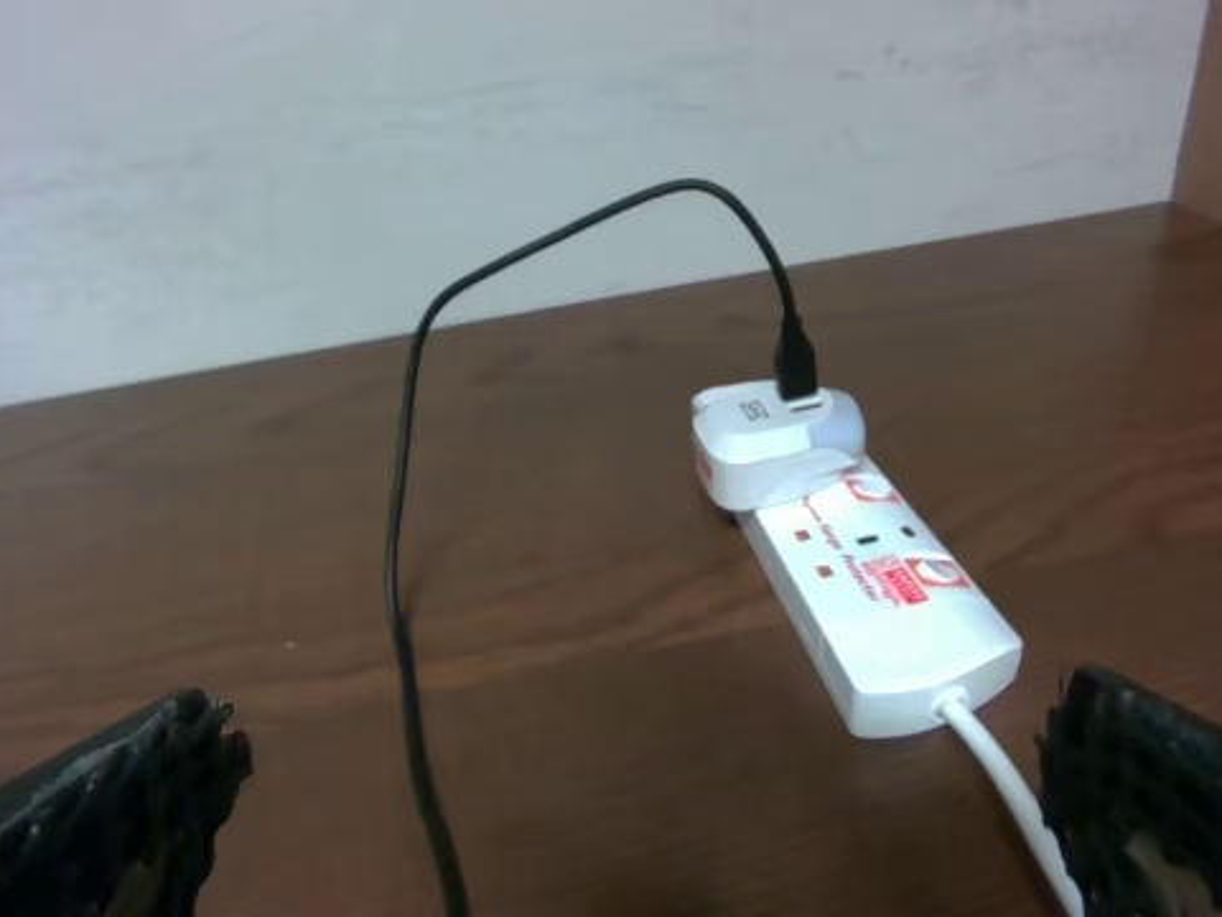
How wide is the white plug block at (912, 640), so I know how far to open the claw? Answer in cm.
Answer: 6.4 centimeters
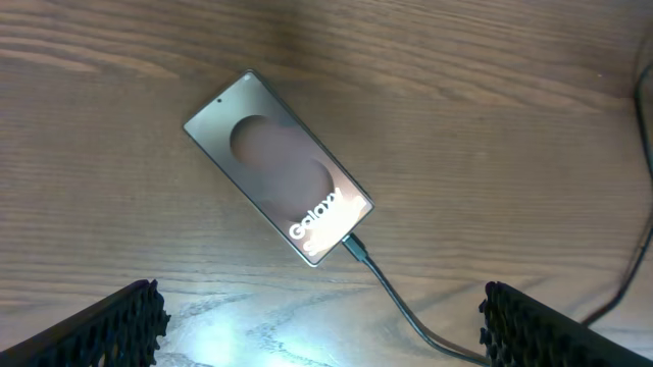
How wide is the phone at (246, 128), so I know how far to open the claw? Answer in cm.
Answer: 7.7 centimeters
